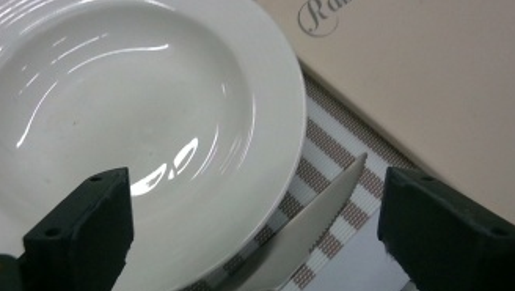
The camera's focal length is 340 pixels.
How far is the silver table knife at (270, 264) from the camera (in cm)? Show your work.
Physical size ≈ 2.3 cm
Edges: (257, 249), (287, 282)
Apparent size = sqrt((287 - 257)^2 + (282 - 249)^2) = 45 px
Distance = focal length * physical size / apparent size = 340 * 2.3 / 45 = 17.4 cm
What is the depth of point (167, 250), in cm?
15.9
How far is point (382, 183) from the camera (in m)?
0.201
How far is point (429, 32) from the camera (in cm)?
24.0
